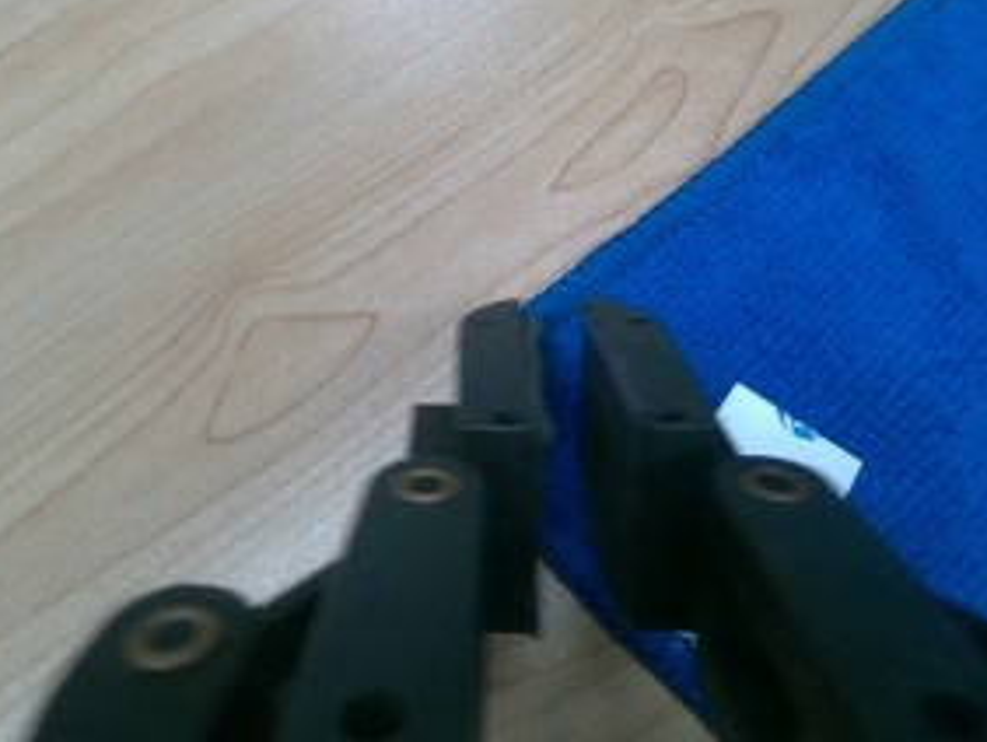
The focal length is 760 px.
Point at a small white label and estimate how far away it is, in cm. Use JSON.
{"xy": [785, 435], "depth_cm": 9.5}
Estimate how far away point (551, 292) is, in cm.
11.5
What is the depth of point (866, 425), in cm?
9.6
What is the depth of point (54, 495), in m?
0.108
